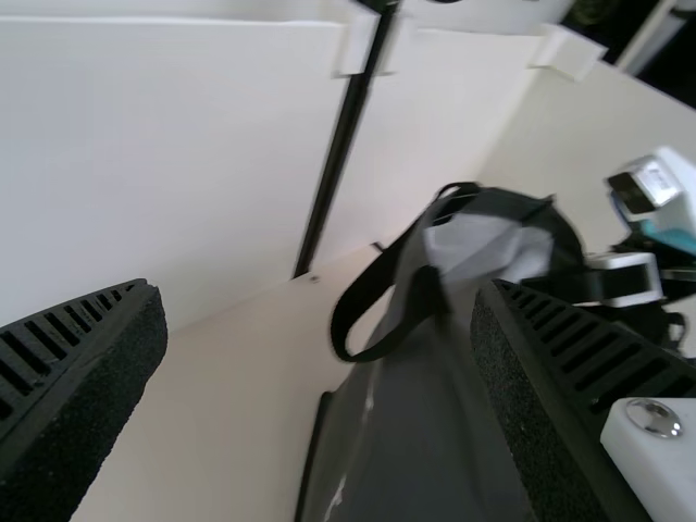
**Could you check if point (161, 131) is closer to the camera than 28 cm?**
no

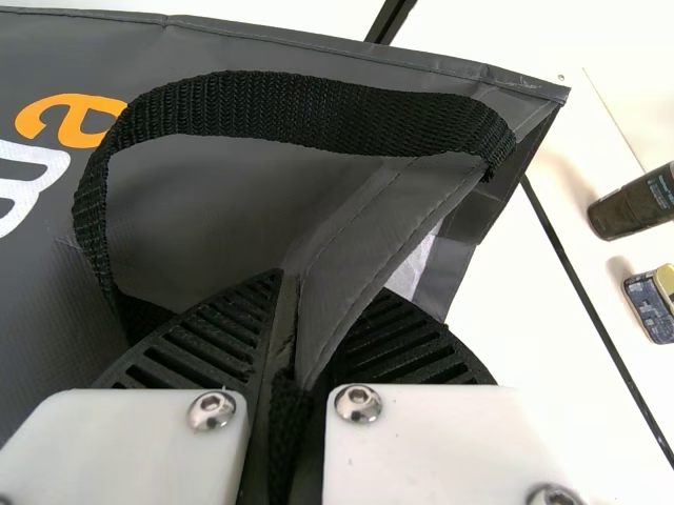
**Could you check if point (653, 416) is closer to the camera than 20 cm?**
no

